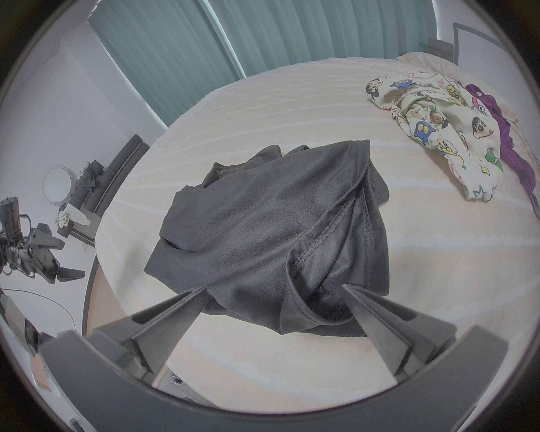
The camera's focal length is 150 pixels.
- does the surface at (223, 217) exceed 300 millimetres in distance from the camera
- no
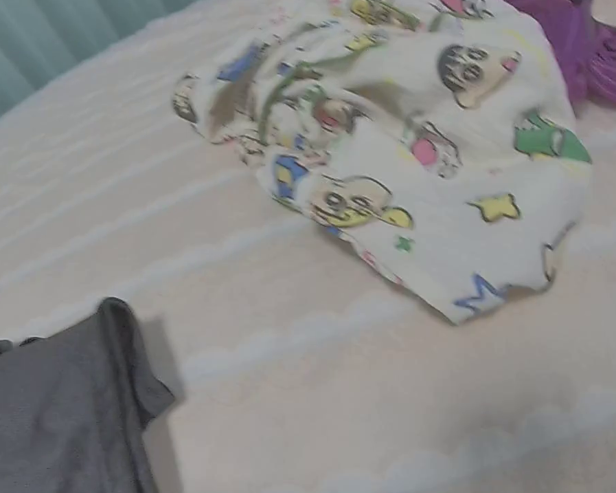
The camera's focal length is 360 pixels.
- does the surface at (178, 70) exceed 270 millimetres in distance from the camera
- yes
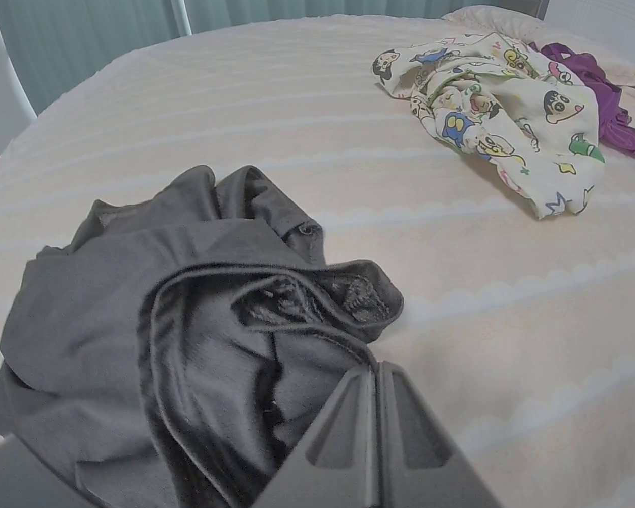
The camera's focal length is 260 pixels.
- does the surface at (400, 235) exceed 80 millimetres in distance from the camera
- yes
